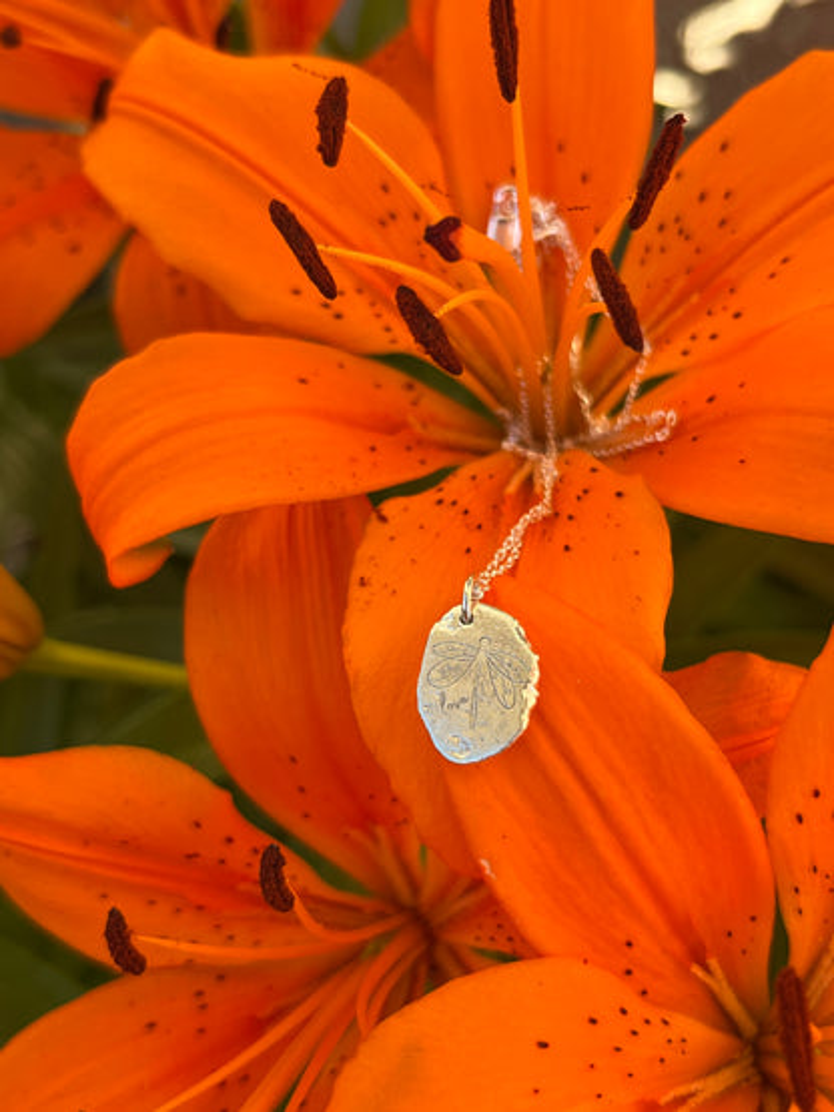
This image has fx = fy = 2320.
<question>Camera distance of the green stem at <103, 666> (centimetres)?</question>
<answer>About 36.0 centimetres from the camera.</answer>
<question>distance camera the dark red anther at <656, 171>
Measure in centimetres.</question>
<answer>The dark red anther at <656, 171> sits about 30.9 centimetres away.</answer>
<question>What's the camera depth reading for the stamen filament at <526, 221> (centimetres)?</question>
<answer>The camera is 33.1 centimetres from the stamen filament at <526, 221>.</answer>
<question>Let me know the depth of the lily petal at <620, 820>. Measure in centimetres.</question>
<answer>Its depth is about 28.1 centimetres.</answer>
<question>the depth at the surface at <542, 143> (centimetres)?</question>
<answer>Its depth is about 34.3 centimetres.</answer>
